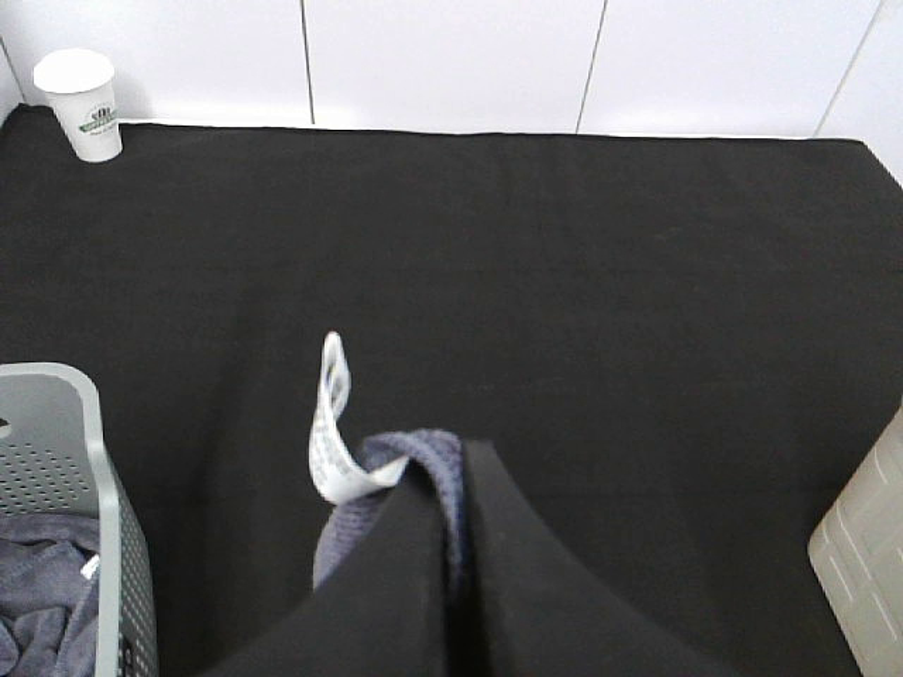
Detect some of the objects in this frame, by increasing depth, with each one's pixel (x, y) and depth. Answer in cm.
- gray plastic basket: [54, 457]; 51.7 cm
- white paper cup: [76, 82]; 90.1 cm

